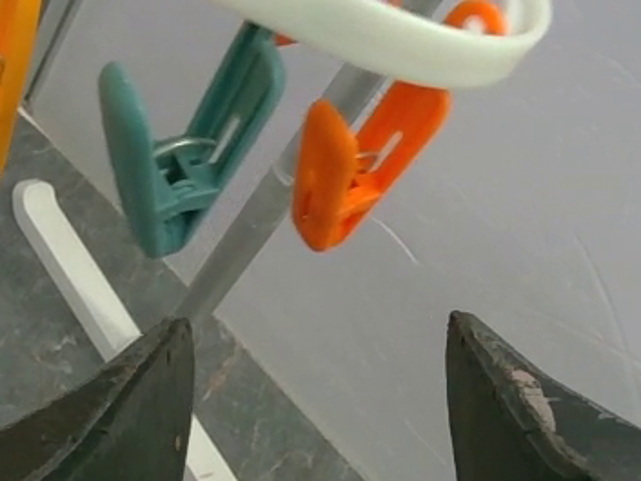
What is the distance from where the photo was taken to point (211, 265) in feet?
1.622

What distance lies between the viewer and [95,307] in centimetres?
60.3

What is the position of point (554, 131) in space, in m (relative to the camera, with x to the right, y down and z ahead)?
(0.159, -0.074, 0.530)

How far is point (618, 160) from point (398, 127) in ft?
1.296

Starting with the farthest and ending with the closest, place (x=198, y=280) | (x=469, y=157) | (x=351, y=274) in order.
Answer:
(x=351, y=274), (x=469, y=157), (x=198, y=280)

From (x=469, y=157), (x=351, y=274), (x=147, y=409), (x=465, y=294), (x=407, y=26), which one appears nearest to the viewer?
(x=147, y=409)

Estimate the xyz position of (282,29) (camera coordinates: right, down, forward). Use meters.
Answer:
(-0.006, -0.033, 0.122)

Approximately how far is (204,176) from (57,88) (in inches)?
24.97

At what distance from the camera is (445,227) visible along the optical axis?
59.6 cm

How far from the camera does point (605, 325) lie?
563 mm

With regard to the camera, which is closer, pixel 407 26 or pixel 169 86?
pixel 407 26

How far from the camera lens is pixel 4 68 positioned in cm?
14.1

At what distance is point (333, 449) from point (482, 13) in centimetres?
56.8

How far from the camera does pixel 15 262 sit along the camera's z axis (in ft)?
1.999

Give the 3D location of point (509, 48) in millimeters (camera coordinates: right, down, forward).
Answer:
(36, -37, 148)

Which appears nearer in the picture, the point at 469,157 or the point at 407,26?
the point at 407,26

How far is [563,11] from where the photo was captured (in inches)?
19.70

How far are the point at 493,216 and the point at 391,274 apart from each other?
0.335 ft

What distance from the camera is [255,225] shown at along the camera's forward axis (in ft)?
1.502

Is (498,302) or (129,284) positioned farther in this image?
(129,284)

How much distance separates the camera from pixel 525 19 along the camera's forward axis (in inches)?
6.77

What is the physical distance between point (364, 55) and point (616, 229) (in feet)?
1.482
